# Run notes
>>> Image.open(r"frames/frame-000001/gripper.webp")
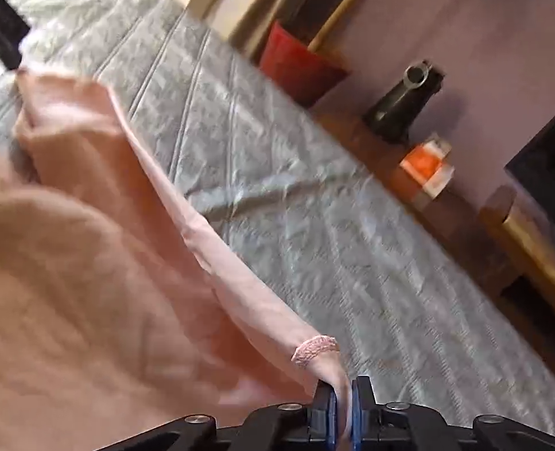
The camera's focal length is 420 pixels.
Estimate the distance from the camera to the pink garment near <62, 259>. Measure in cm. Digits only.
17.3
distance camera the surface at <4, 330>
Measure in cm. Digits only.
16.2
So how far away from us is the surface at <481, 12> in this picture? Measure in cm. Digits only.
108.8
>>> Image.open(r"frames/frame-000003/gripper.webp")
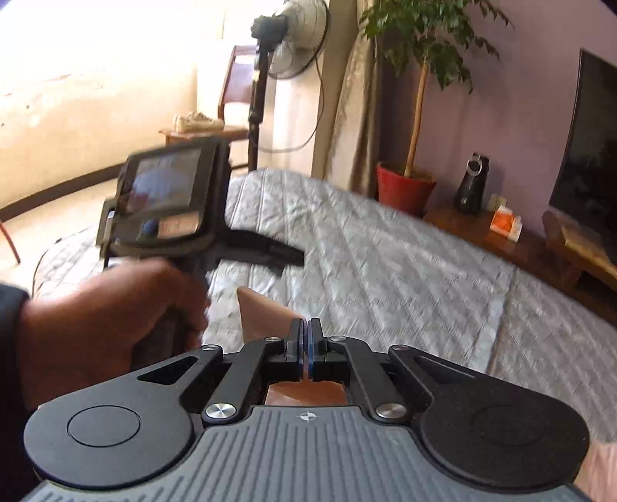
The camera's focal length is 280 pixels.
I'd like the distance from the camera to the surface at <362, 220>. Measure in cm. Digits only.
53.5
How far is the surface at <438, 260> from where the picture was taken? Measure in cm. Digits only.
44.2
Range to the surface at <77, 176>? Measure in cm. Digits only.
170.7
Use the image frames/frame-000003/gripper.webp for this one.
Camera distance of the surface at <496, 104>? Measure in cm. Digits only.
93.6
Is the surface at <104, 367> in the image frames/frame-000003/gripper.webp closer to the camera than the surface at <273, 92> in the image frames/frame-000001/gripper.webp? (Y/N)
Y
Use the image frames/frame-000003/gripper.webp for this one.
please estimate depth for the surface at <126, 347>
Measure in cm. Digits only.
12.3
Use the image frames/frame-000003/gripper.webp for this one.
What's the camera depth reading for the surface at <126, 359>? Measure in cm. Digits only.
12.4
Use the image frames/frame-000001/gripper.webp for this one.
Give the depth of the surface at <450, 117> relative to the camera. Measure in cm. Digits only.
122.0
